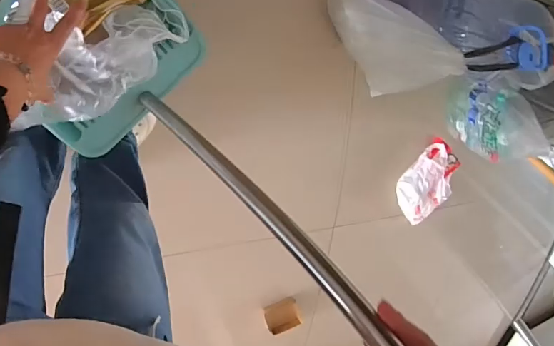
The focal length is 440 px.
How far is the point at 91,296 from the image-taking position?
0.541 metres

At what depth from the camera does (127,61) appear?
1.570 ft

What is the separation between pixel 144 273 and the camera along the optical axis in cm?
61.4

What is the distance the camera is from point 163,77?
0.587m

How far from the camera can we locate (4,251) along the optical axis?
1.302 ft

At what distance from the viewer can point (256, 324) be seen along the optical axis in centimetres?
210.2

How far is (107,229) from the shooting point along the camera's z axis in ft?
2.142

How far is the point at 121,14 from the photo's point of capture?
550 millimetres

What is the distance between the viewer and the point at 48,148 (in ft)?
2.668
